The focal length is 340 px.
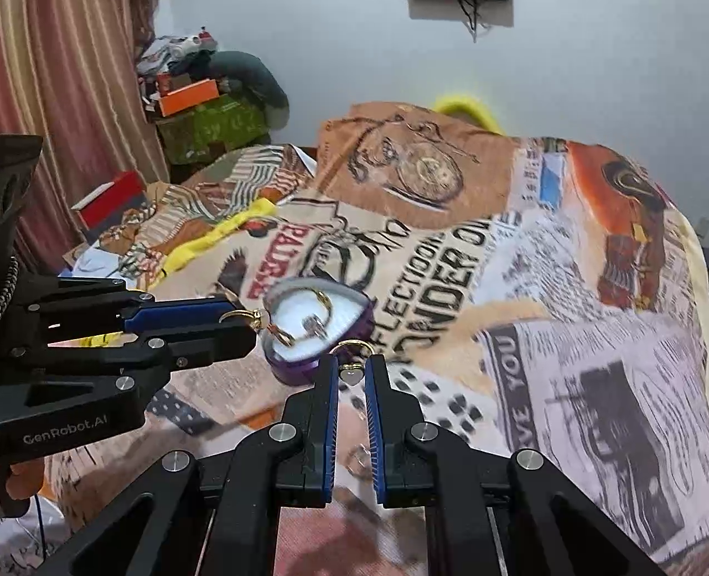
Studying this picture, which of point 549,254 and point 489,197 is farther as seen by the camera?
point 489,197

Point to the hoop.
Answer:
[352,342]

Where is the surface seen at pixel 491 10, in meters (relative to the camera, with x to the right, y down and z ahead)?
(0.520, -1.024, 0.880)

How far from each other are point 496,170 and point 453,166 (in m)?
0.099

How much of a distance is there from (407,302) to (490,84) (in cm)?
122.1

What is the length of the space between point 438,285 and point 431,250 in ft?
0.174

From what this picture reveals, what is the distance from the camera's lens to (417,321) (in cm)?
31.1

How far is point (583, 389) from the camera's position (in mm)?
219

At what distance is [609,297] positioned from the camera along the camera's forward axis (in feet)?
1.011

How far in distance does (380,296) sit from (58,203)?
1.752 meters

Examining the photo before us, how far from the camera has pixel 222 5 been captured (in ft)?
4.181

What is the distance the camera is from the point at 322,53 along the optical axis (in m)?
1.309

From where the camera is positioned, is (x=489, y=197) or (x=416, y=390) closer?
(x=416, y=390)

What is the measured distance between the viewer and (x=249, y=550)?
44 mm

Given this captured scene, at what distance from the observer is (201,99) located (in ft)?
4.156

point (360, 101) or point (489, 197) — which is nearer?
point (489, 197)

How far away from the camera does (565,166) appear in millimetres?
583

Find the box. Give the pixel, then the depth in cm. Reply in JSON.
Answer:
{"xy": [295, 369], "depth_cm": 26.5}

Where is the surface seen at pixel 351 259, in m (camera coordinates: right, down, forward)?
(-0.004, -0.032, 0.387)
